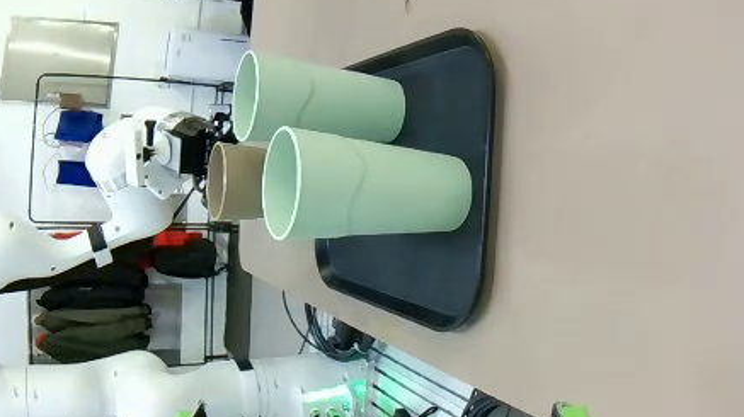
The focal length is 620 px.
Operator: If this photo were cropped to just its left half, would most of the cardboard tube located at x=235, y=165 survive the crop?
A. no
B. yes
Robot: B
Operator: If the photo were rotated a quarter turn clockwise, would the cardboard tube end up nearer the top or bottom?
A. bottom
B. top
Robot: B
